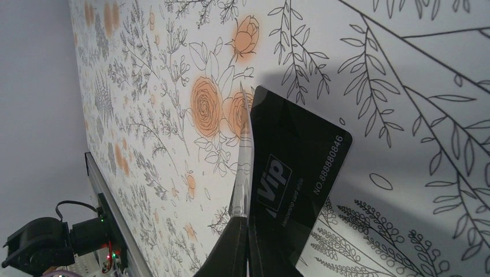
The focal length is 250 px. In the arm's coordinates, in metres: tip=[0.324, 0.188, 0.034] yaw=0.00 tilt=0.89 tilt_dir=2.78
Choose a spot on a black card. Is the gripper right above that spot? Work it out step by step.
Black card: pixel (294, 167)
Going straight down, the gripper lands at: (294, 209)
Error right in the picture ~ -0.001 m
Error up in the picture ~ 0.019 m
Picture right, in the arm's axes = (cos(yaw), sin(yaw)) = (cos(0.00), sin(0.00)) = (1.000, 0.000)
Picture up, in the arm's axes = (-sin(yaw), cos(yaw)) = (0.000, 1.000)
Move = error right * picture right + error up * picture up = -0.001 * (1.000, 0.000) + 0.019 * (0.000, 1.000) = (-0.001, 0.019) m
Goal = tip + move = (0.324, 0.188) + (-0.001, 0.019) = (0.323, 0.207) m
Distance to move = sqrt((-0.001)**2 + 0.019**2) = 0.019 m
Lined up (within 0.02 m)? 0.019 < 0.02, so yes
